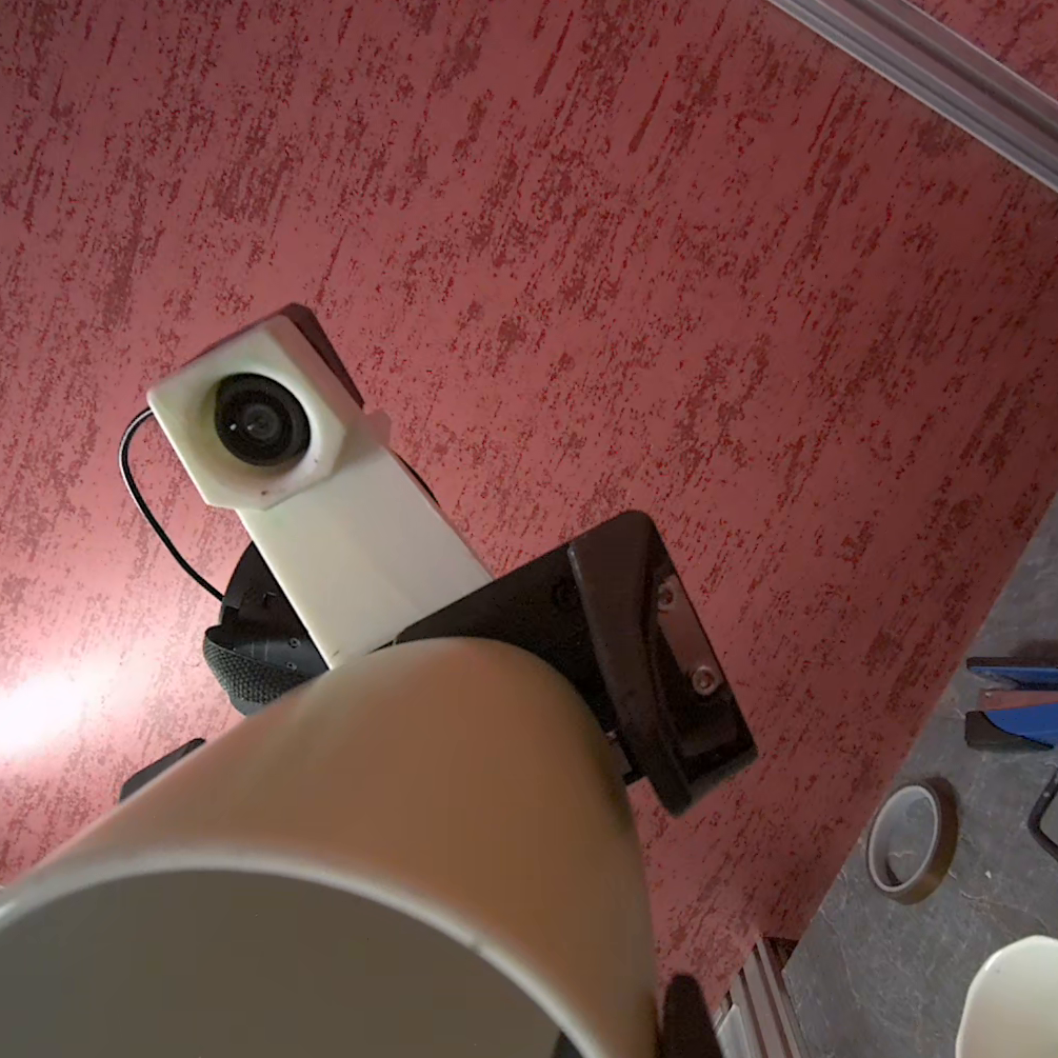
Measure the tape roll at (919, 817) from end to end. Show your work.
Actual size ≈ 9.3 cm
Opposite edges: (911, 783), (911, 903)
Size in pixels = 903 − 783 = 120 px
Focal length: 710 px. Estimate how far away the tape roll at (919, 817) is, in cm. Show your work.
Distance from the camera = focal length × actual size / size in pixels = 710 × 9.3 / 120 = 55.0 cm
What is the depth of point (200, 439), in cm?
16.1
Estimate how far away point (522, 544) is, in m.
0.66
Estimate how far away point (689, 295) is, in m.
0.62
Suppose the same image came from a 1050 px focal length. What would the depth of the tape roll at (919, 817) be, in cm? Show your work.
Distance from the camera = focal length × actual size / size in pixels = 1050 × 9.3 / 120 = 81.4 cm
